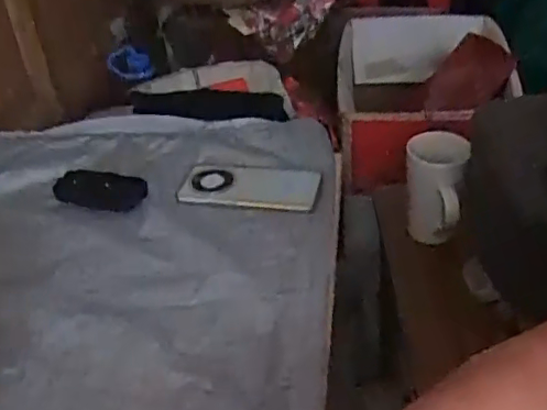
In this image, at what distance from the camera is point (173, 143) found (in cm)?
82.5

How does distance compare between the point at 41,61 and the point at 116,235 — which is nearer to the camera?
the point at 116,235

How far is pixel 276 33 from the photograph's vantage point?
1505 millimetres

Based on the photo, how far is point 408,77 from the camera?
178.4 centimetres

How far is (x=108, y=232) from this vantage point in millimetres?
680

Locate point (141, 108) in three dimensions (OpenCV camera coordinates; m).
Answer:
(-0.257, -0.188, 1.220)

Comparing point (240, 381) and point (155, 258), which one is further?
point (155, 258)

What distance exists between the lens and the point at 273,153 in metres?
0.791

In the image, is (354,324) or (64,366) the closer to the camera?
(64,366)

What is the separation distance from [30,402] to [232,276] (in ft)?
0.690

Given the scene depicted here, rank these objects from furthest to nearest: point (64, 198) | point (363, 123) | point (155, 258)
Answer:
point (363, 123) > point (64, 198) > point (155, 258)

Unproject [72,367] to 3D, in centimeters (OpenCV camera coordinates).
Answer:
(-17.2, 13.9, 54.1)

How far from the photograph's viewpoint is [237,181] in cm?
74.9

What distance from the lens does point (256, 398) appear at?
1.667 feet

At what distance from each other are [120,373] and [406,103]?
4.936 ft

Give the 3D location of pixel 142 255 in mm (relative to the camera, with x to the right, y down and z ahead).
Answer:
(-135, 52, 651)

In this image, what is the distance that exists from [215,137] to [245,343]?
0.346 meters

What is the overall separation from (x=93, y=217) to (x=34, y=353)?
0.621ft

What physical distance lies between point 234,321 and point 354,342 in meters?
0.646

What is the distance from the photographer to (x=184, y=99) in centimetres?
125.0

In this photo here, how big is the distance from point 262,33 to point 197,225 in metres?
0.956

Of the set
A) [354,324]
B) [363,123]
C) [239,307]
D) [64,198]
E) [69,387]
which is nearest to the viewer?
[69,387]

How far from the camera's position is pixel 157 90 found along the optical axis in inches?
49.74
